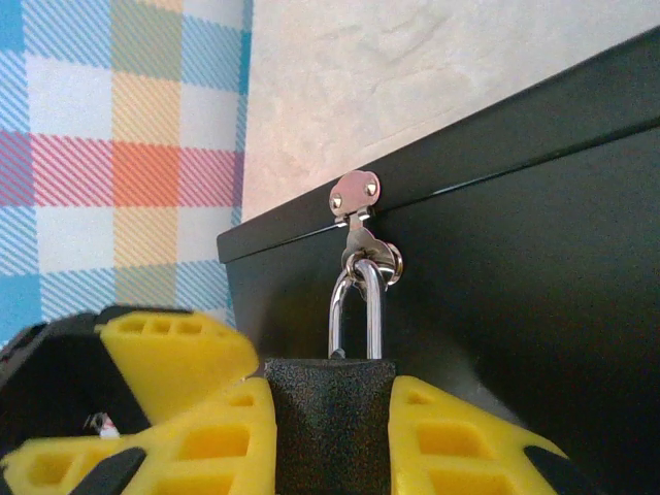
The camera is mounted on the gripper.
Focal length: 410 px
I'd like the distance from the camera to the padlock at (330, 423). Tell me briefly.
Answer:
I'd say 0.078m.
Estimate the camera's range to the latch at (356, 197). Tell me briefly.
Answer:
That's 0.125m.
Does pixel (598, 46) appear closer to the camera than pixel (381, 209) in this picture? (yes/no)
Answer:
no
